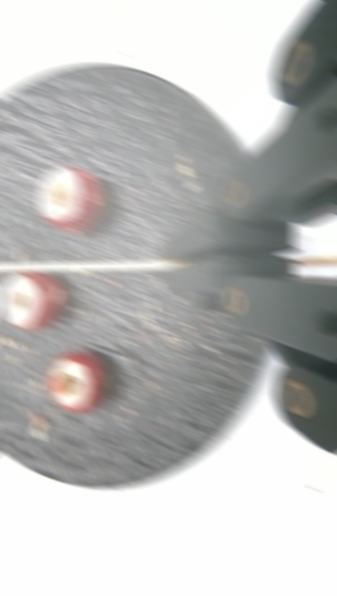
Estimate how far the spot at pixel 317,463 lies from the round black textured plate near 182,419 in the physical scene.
around 6.4 centimetres
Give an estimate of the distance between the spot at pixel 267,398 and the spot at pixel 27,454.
around 13.3 centimetres
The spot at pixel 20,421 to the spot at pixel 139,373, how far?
around 8.1 centimetres
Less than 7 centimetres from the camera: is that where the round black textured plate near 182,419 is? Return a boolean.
false
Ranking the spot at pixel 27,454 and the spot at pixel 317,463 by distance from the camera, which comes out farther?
the spot at pixel 27,454
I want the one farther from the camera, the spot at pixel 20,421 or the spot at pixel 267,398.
the spot at pixel 20,421
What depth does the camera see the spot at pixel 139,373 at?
around 15.2 centimetres
